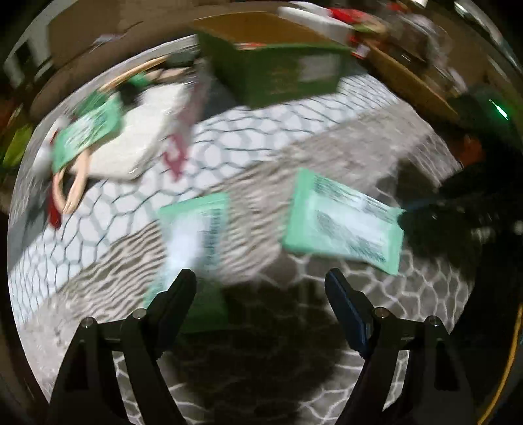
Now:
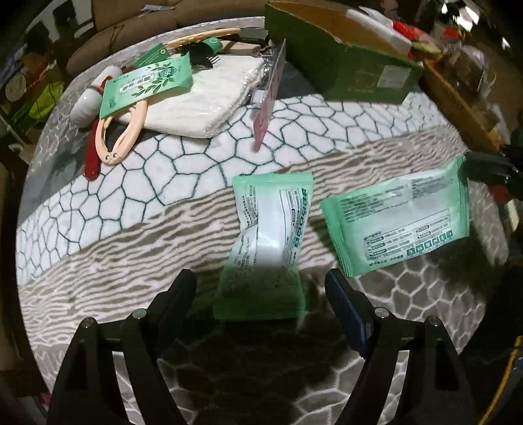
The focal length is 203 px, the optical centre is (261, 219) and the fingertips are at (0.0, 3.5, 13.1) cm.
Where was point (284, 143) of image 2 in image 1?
[204, 166]
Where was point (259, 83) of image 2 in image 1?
[178, 111]
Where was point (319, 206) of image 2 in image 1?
[238, 223]
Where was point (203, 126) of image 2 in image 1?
[129, 169]
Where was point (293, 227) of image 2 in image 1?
[203, 247]
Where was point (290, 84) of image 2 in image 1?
[215, 102]
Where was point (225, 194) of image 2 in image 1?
[153, 227]
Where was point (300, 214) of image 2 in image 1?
[210, 234]
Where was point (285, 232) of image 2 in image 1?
[196, 254]
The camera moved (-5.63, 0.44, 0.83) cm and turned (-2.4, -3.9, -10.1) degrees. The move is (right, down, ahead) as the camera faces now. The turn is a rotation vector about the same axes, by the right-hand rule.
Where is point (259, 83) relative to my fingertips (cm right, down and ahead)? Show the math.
In image 1: (178, 111)
Lens distortion: too large to triangulate
Depth ≈ 20.8 cm
Right of the camera ≈ -0.2 cm
Down from the camera ≈ -16.7 cm
Offset = (right, down, depth) − fingertips = (-0.2, -16.7, 20.8) − (0.0, 3.5, 13.1) = (-0.2, -20.2, 7.7) cm
Between the fingers? no
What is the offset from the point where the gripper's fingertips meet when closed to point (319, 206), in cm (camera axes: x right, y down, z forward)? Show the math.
In image 1: (238, 223)
Lens distortion: small
Corrected for the turn = (238, 223) rotated by (2.4, 3.9, 10.1) degrees = (252, 212)
Disparity in x = 252 − 319 = -67 px
Pixels from centre = 252 − 261 = -9 px
Depth = (focal length × move right − pixels from centre × move ahead) / disparity = (203 × (-5.63) − (-9) × 0.83) / (-67) = (-1142.89 − (-7.47)) / (-67) = -1135.42 / (-67) = 16.9 cm
Right of the camera ≈ 5.0 cm
Down from the camera ≈ -1.1 cm
Offset = (right, down, depth) − fingertips = (5.0, -1.1, 16.9) − (0.0, 3.5, 13.1) = (5.0, -4.6, 3.8) cm
Between the fingers? no
